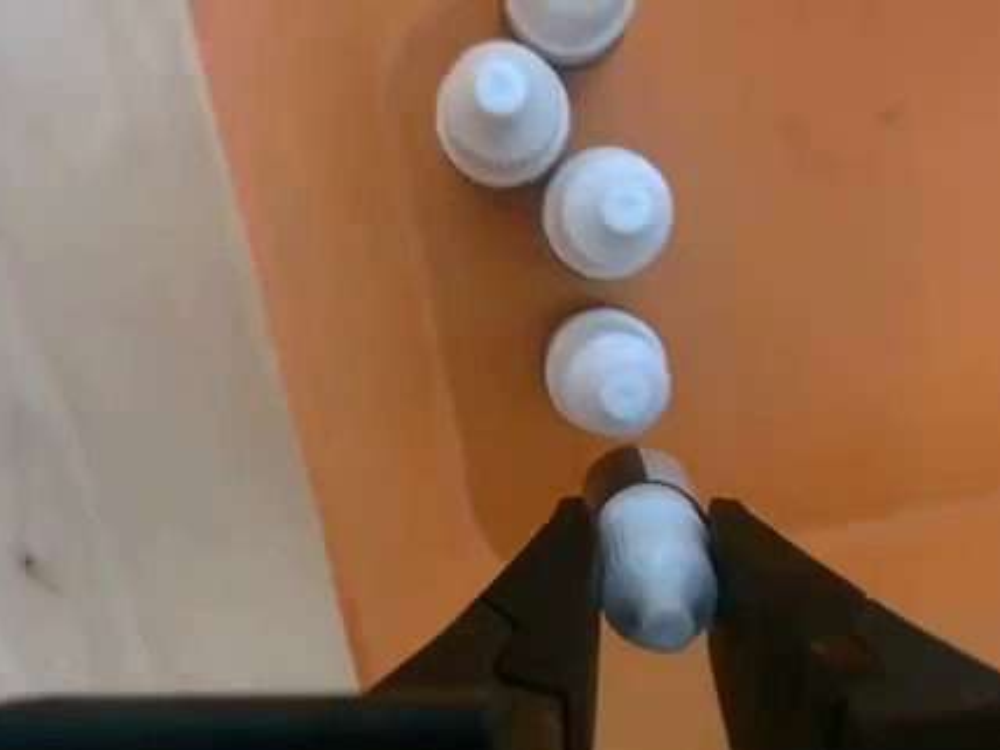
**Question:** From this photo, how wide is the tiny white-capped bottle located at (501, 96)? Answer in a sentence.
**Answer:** The real width of the tiny white-capped bottle located at (501, 96) is roughly 20 millimeters.

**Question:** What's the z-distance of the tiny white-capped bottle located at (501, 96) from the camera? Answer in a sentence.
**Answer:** The tiny white-capped bottle located at (501, 96) appears at a camera distance of 109 millimeters.

